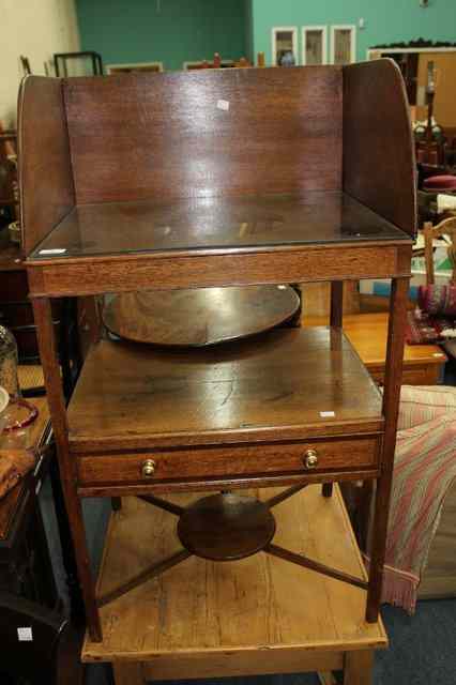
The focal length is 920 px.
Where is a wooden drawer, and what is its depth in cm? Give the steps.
Pixel: (231, 461)
Edges: (79, 470), (377, 451)
Apparent size = √((377 - 79)² + (470 - 451)²) = 299 px
Physical size ≈ 54.3 cm
Depth = focal length × physical size / apparent size = 920 × 54.3 / 299 = 167.1 cm
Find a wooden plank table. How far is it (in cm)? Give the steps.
Pixel: (234, 602)
Edges: (102, 610), (365, 597)
Apparent size = √((365 - 102)² + (610 - 597)²) = 263 px
Physical size ≈ 55.1 cm
Depth = focal length × physical size / apparent size = 920 × 55.1 / 263 = 192.7 cm
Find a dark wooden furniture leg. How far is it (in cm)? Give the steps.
Pixel: (389, 441)
Edges: (373, 621), (401, 280)
Apparent size = √((401 - 373)² + (621 - 280)²) = 342 px
Physical size ≈ 60.9 cm
Depth = focal length × physical size / apparent size = 920 × 60.9 / 342 = 163.8 cm
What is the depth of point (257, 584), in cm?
200.2
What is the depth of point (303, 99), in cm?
180.3
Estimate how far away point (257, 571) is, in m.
2.050
